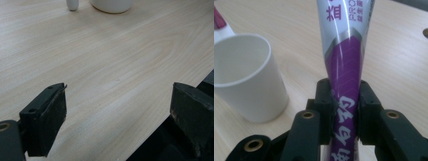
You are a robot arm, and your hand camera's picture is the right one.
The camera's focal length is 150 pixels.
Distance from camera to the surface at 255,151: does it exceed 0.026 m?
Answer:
yes
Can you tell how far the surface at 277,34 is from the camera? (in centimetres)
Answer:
34.0 cm
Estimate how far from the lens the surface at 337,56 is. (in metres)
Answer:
0.081 m
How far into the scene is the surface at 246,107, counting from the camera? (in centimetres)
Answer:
17.6 cm
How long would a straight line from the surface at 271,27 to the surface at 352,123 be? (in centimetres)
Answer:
34.1 cm
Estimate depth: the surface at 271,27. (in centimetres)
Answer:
35.9 cm
